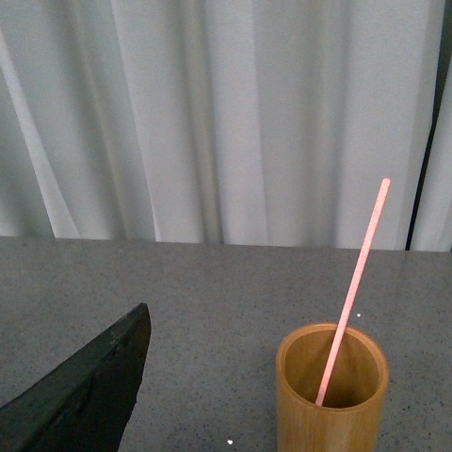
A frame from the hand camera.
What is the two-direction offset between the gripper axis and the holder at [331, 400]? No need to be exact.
0.05 m right, 0.23 m down

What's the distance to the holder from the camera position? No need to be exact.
0.33 m

